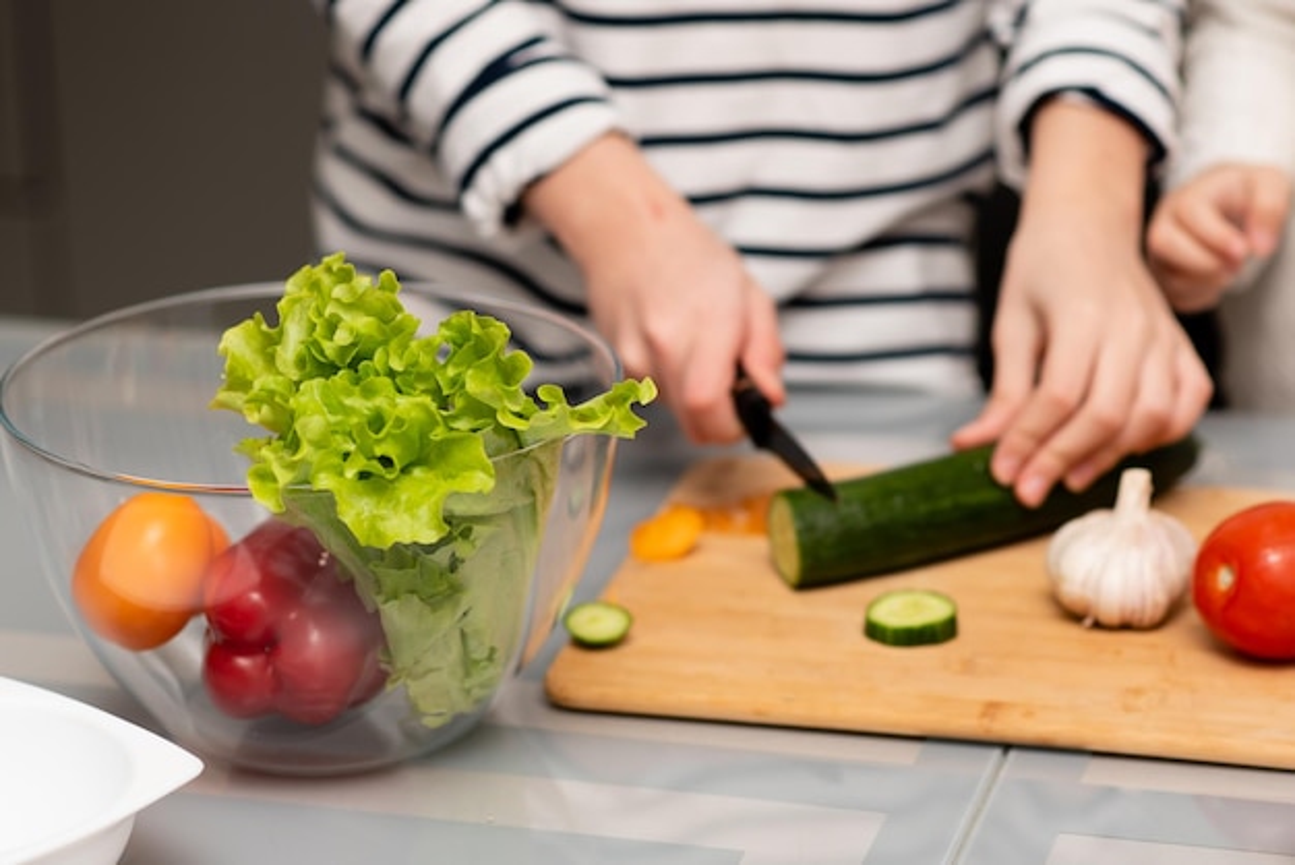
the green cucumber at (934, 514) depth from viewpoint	1.55 m
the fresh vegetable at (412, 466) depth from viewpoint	1.23 m
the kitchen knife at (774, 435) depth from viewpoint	1.59 m
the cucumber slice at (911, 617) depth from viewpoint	1.45 m
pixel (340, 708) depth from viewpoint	1.31 m
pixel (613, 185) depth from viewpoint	1.64 m
